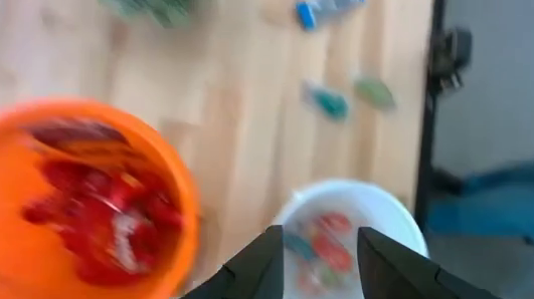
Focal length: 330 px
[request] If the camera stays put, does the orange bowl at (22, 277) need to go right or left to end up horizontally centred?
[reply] right
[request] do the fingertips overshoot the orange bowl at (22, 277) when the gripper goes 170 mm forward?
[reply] yes
